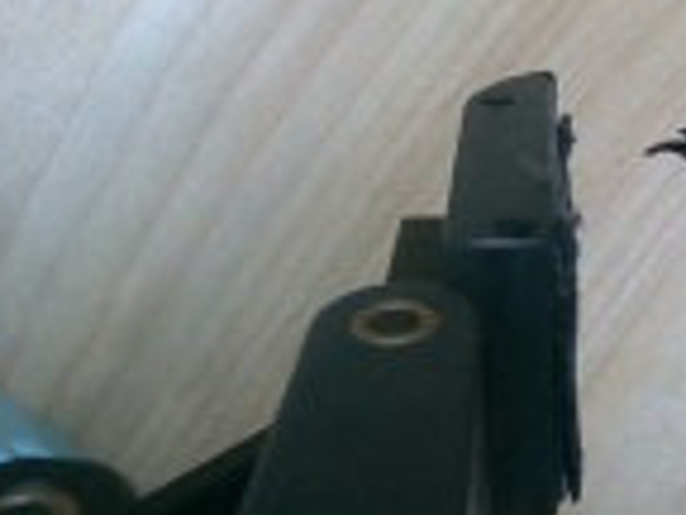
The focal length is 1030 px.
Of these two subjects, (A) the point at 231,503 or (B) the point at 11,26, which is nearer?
(A) the point at 231,503

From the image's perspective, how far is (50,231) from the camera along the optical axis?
184 mm

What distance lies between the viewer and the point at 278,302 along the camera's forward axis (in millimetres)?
180

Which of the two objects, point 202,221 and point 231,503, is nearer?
point 231,503

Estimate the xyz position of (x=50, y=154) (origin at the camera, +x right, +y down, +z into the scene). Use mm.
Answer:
(-48, -18, 186)

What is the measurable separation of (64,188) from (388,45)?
0.195 ft

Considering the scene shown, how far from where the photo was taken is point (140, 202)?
18.4 centimetres

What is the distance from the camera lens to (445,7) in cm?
18.4

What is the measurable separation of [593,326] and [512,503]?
0.300 feet

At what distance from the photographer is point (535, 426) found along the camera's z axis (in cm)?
8.6

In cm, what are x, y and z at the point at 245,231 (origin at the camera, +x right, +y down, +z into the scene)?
(-1.5, -0.5, 18.2)

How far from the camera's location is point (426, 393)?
2.77 inches

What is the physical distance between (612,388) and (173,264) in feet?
0.251

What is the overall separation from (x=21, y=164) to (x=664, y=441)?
4.64 inches

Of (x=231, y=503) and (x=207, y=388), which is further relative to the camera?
(x=207, y=388)

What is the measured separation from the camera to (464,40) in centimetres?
18.3

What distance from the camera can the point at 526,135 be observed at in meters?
0.097

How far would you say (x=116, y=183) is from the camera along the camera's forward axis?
18.5 centimetres

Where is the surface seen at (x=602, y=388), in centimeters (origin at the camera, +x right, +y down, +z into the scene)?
(4.5, 2.3, 17.4)

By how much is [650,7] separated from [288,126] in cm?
6.9

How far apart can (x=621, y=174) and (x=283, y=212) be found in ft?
0.194
